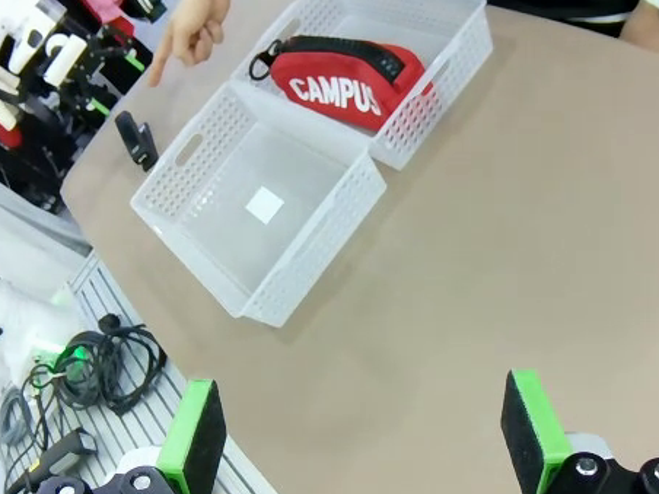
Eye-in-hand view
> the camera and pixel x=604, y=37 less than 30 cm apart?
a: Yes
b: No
b: No
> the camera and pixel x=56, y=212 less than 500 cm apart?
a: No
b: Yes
b: Yes
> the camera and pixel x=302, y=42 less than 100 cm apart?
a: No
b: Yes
b: Yes
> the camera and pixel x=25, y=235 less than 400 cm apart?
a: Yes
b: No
a: Yes
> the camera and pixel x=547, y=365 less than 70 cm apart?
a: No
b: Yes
b: Yes
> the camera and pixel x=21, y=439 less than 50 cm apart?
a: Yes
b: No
b: No
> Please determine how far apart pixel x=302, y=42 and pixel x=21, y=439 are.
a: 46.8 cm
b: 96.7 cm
b: 96.7 cm
